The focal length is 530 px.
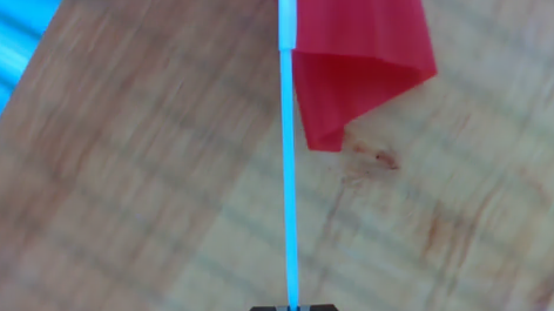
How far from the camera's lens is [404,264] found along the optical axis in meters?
0.37

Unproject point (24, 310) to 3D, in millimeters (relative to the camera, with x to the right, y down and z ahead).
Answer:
(-181, 111, 384)

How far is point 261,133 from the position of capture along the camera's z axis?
0.37 m

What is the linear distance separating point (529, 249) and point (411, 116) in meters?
0.12

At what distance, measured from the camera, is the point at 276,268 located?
1.222 feet

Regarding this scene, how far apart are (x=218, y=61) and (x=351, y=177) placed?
0.12 meters

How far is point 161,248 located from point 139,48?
13.9 centimetres

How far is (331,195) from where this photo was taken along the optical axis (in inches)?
14.48

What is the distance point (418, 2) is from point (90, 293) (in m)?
0.30

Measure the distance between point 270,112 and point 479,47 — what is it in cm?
14.8

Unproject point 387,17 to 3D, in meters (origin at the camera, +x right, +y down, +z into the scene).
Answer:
(0.074, -0.092, 0.357)

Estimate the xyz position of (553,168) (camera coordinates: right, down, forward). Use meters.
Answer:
(0.190, 0.009, 0.359)

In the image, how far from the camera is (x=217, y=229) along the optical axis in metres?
0.37

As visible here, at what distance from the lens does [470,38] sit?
0.36 metres

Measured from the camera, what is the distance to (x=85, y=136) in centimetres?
37.5

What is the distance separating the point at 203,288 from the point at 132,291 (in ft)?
0.17

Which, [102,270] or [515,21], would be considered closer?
[515,21]

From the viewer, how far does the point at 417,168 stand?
364 mm

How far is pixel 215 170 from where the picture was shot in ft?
1.22
